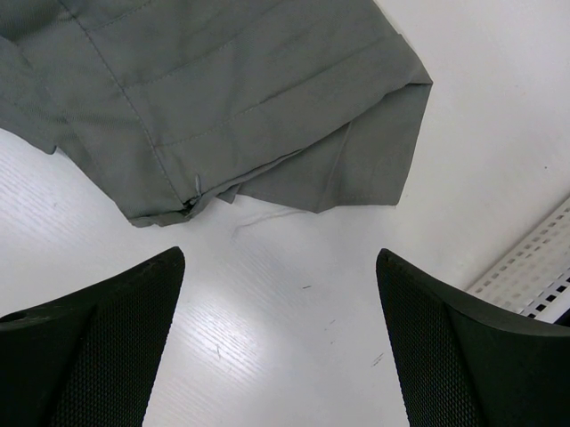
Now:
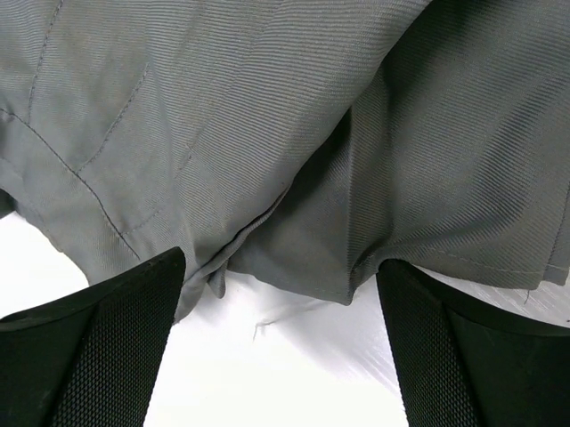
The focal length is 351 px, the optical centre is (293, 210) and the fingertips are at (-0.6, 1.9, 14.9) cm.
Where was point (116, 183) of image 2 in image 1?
[159, 107]
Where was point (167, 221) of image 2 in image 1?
[199, 146]
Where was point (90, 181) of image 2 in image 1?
[134, 98]
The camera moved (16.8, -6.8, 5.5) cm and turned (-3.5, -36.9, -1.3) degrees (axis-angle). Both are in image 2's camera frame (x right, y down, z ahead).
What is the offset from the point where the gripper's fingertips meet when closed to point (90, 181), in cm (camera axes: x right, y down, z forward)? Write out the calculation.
Same point in image 1: (134, 98)
Lens distortion: small
Without the rotation = (134, 98) rotated by (3.5, 36.9, 1.3) degrees = (373, 81)
Shift in x = 373 − 90 = 283 px
Pixels from centre = 373 − 293 = 80 px
Depth = (focal length × move right − pixels from centre × move ahead) ÷ shift = (351 × 16.8 − 80 × 5.5) ÷ 283 = (5896.8 − 440) ÷ 283 = 5456.8 ÷ 283 = 19.3 cm
Right of the camera ≈ -11.3 cm
Down from the camera ≈ -1.7 cm
From the fingertips = (right, down, depth) − fingertips = (-11.3, -1.7, 19.3) − (-0.6, 1.9, 14.9) = (-10.7, -3.6, 4.4) cm
Between the fingers? no
